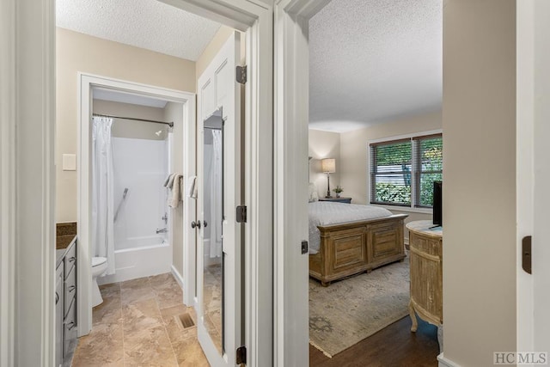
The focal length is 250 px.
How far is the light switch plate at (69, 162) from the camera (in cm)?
201.0
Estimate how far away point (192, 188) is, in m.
2.207
